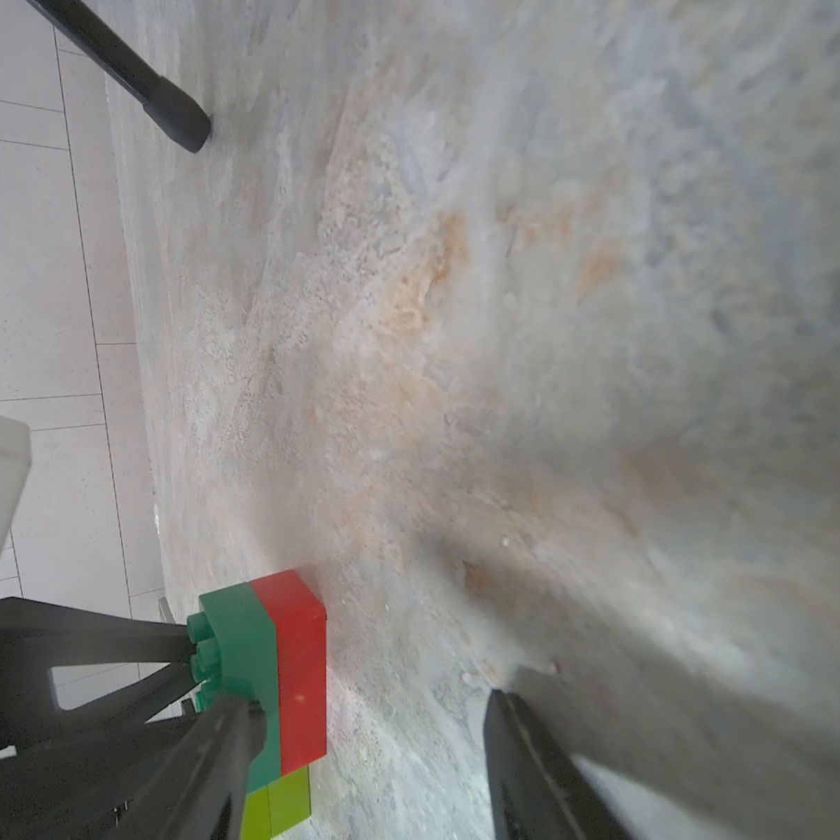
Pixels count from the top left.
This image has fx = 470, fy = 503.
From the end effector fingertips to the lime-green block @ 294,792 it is 15 centimetres.
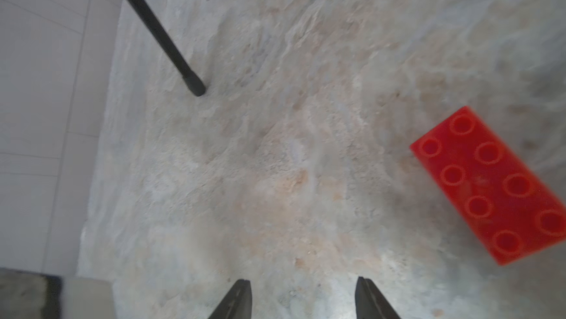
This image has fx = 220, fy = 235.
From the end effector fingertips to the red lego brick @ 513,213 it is 10 centimetres.
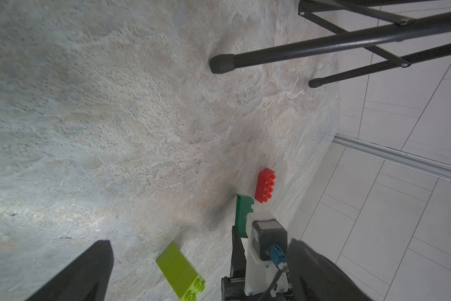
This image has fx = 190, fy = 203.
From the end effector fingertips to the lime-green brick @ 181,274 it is 17 centimetres.
